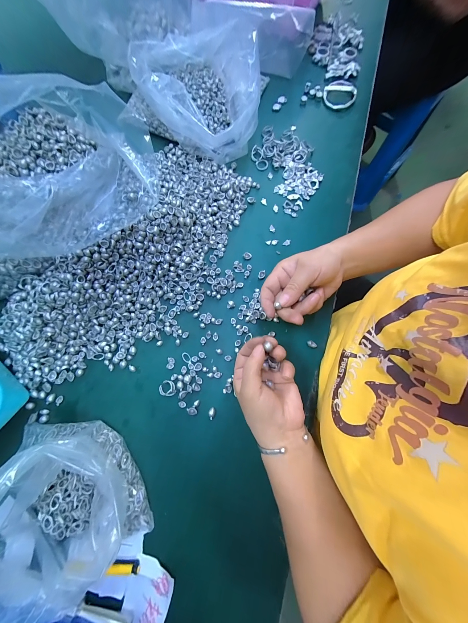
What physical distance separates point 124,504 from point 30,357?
8.93 inches

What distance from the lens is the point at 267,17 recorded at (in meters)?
0.332

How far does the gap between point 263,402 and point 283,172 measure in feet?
1.229

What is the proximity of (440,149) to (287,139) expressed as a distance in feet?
4.608

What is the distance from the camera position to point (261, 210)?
368mm

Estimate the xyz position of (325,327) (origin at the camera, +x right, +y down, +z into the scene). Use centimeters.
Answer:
(13.5, 2.4, 32.4)

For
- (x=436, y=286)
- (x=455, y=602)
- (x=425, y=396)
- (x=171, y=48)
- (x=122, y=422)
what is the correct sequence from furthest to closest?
(x=171, y=48) > (x=122, y=422) > (x=436, y=286) > (x=425, y=396) > (x=455, y=602)

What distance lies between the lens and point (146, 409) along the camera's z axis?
0.989ft

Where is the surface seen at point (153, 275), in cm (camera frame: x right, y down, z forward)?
(-12.4, -5.5, 33.6)

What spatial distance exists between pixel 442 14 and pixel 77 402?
1000 millimetres

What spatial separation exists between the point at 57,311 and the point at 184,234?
0.682 ft

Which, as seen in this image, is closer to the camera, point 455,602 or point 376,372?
point 455,602

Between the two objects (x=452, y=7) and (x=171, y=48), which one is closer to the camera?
(x=171, y=48)

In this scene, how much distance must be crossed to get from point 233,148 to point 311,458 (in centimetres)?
46.1

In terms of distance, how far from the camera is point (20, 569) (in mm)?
223

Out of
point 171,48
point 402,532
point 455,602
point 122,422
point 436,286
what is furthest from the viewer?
point 171,48

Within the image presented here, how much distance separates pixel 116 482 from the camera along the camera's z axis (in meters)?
0.262

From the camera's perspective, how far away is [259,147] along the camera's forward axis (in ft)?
1.293

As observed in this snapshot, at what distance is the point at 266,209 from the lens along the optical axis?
0.369m

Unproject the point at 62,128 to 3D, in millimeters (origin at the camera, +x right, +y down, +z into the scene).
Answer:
(-249, -267, 319)

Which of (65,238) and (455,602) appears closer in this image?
(455,602)

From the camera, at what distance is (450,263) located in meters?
0.185

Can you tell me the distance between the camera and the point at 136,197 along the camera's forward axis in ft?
1.080
